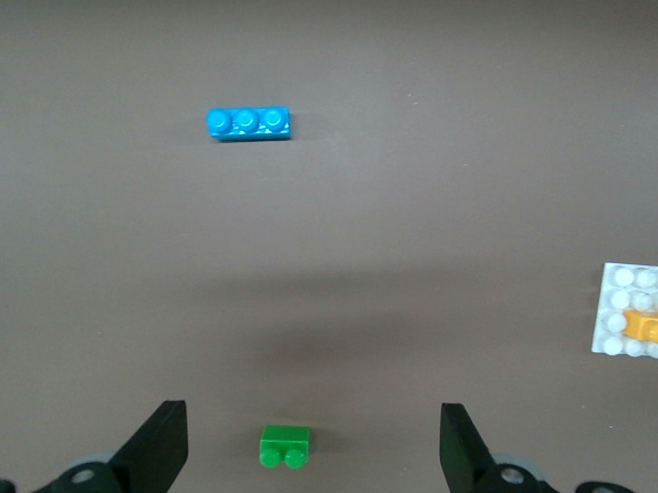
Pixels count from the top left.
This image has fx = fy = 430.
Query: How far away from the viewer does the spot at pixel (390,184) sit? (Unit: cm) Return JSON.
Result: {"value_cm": 56}
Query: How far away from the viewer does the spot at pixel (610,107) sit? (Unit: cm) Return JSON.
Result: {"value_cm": 55}
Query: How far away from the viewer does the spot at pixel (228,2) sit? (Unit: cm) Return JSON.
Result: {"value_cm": 53}
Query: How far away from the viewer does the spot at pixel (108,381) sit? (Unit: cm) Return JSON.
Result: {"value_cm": 59}
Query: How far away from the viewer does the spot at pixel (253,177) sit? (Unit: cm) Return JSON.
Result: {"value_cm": 56}
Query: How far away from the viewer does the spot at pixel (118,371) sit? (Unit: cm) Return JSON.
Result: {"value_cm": 59}
